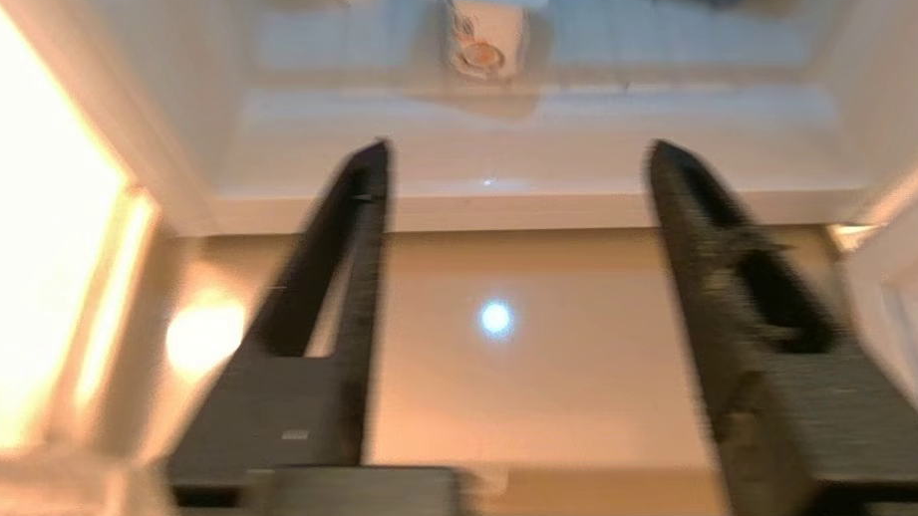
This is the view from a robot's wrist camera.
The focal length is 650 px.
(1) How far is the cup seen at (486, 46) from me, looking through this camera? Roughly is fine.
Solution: 0.33m from the camera.
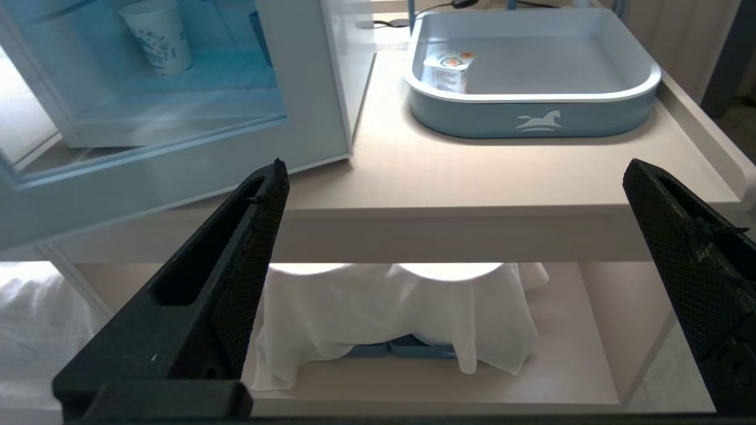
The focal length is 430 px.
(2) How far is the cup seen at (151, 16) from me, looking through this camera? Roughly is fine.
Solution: 0.58m from the camera.
